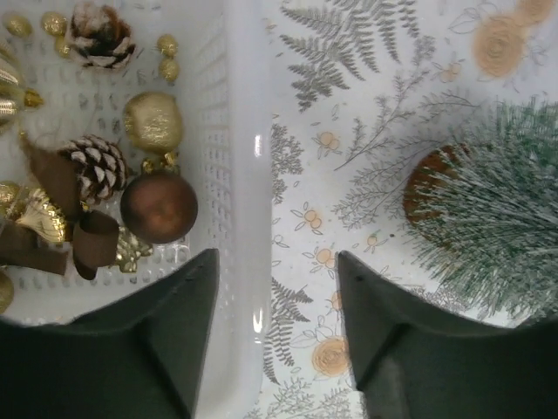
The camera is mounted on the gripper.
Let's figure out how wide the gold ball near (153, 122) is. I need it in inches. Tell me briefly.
Maybe 1.3 inches.
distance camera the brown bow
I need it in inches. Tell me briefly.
Depth: 7.7 inches.
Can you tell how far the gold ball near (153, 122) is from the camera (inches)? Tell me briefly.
About 7.8 inches from the camera.
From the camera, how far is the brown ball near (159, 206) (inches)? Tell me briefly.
Estimated at 8.2 inches.
